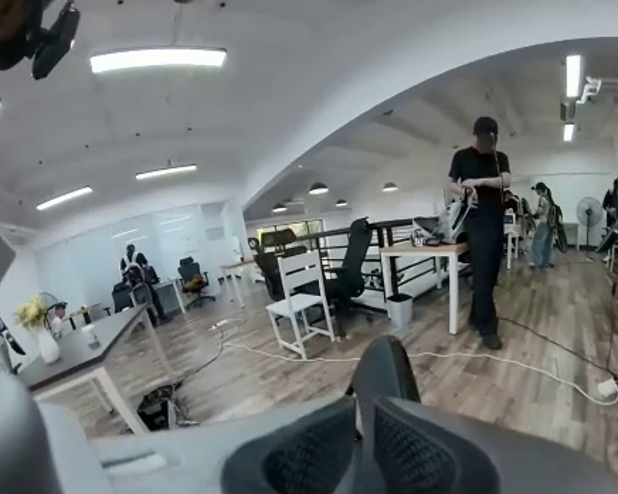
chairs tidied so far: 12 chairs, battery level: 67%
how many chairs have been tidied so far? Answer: 12 chairs have been tidied so far.
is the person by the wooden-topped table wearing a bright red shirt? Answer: no, their shirt is black.
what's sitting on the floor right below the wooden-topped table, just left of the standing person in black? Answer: it's a small white bin.
Looking at this photo, what's the depth of the spot at pixel (285, 341) (m)? Just the number. Answer: 2.07
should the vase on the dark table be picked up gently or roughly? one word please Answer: gently
